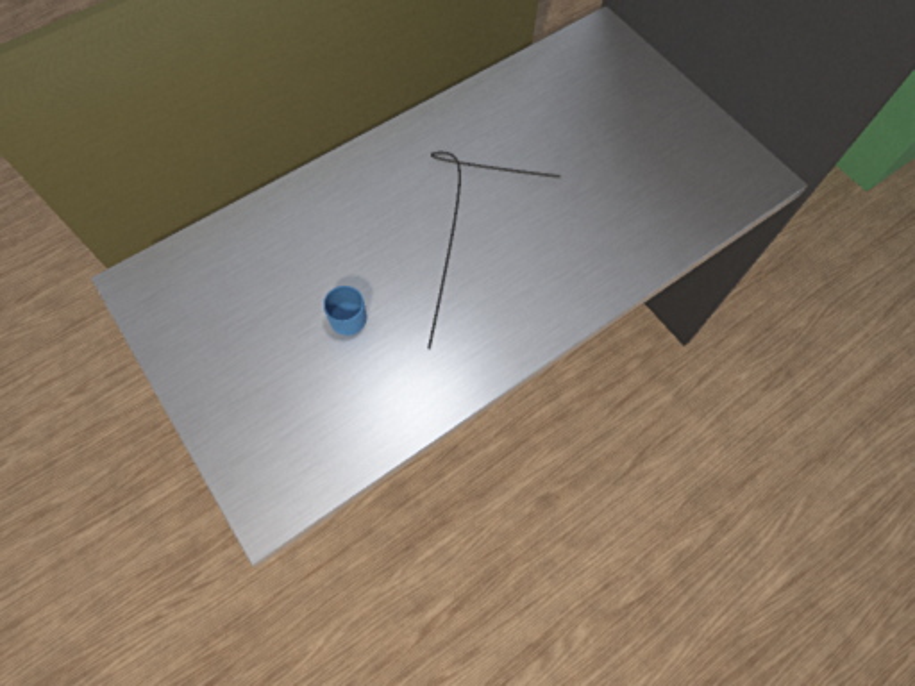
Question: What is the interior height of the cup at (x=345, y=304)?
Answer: around 4.9 centimetres

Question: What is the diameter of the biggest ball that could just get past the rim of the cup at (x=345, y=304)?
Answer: around 5.8 centimetres

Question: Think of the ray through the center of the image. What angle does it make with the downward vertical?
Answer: around 24°

